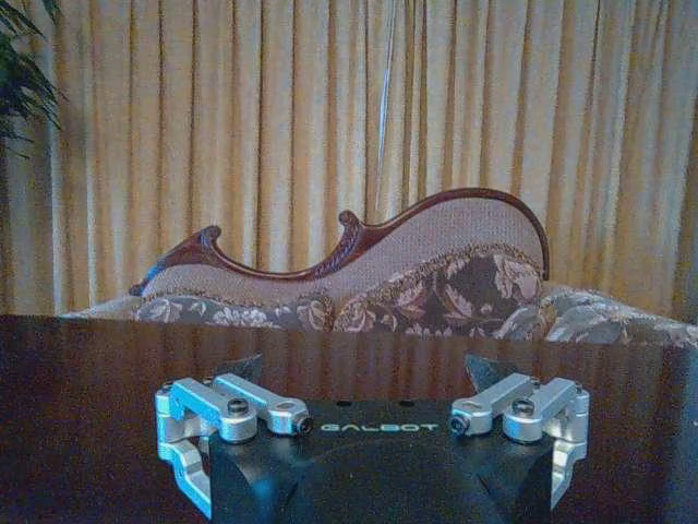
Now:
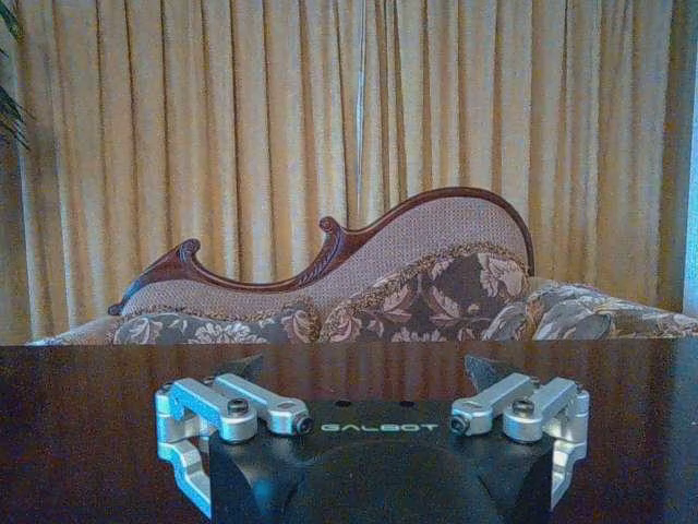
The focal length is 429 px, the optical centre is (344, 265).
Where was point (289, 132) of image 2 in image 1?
[313, 125]
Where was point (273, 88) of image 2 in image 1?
[299, 81]
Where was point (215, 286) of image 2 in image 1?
[233, 272]
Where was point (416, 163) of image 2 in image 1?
[436, 161]
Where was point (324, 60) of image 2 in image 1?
[351, 55]
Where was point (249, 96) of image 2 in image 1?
[275, 87]
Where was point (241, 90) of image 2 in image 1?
[268, 81]
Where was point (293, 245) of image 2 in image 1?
[311, 236]
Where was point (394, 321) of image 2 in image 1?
[408, 317]
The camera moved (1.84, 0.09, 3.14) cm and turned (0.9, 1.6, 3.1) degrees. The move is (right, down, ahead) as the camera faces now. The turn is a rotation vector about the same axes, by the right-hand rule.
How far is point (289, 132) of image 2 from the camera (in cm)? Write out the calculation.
Match in image 1: (313, 125)
Lens distortion: small
Without the rotation = (313, 125) rotated by (-0.9, -1.6, -3.1) degrees = (294, 134)
Disparity in x = 294 − 289 = 5 px, too small to triangulate
Estimated depth ≈ 217.7 cm
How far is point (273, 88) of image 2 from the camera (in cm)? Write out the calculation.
Match in image 1: (299, 81)
Lens distortion: small
Without the rotation = (299, 81) rotated by (-0.9, -1.6, -3.1) degrees = (277, 91)
Disparity in x = 277 − 273 = 4 px, too small to triangulate
Estimated depth ≈ 216.1 cm
